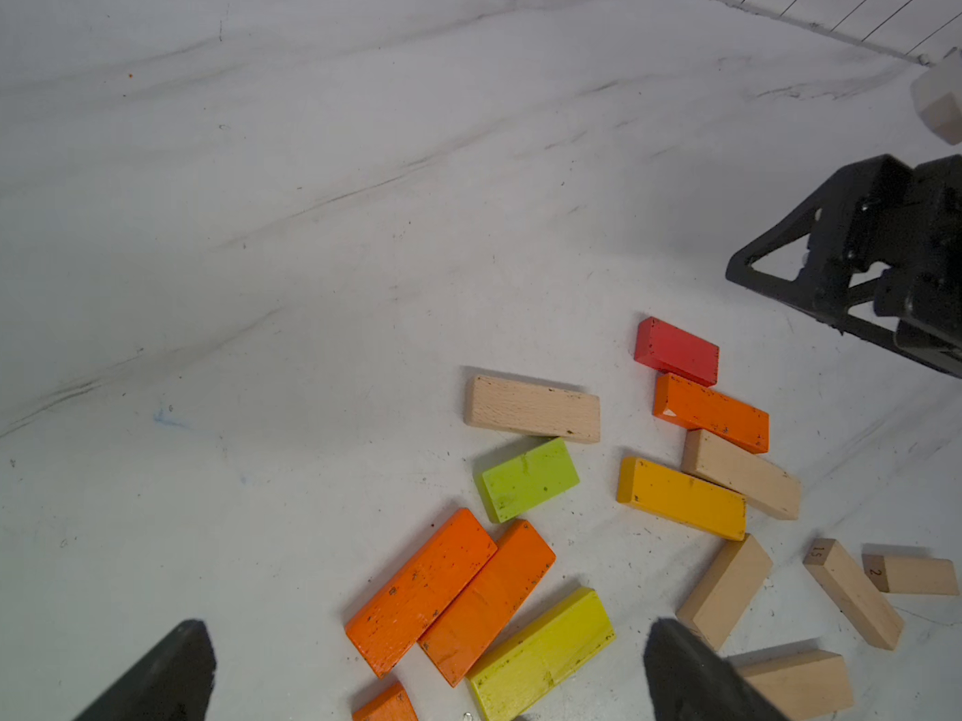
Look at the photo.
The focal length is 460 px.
Operator: Give an estimate of the overall length of the yellow rectangular wooden block near column 528, row 663. Give it in cm. Roughly is fine.
Robot: 9 cm.
Operator: Distance of the yellow rectangular wooden block near column 528, row 663 from the lens? Give it in cm. Roughly is fine.
Robot: 25 cm.
Operator: Checking: how far is the long natural-wood block near column 828, row 561 from my camera right now? Give it in cm. Roughly is fine.
Robot: 33 cm.
